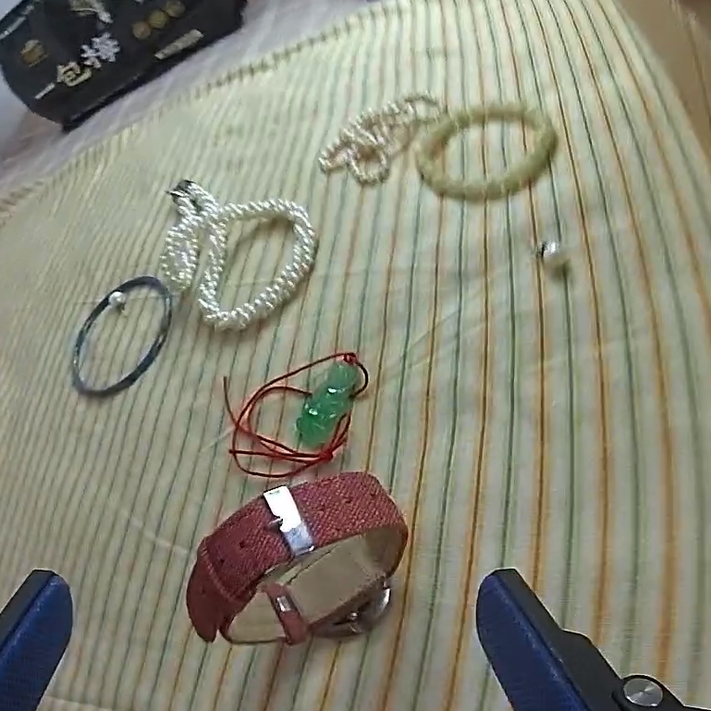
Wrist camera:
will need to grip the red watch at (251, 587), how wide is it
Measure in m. Around 0.057 m
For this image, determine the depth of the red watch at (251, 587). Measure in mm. Around 128 mm
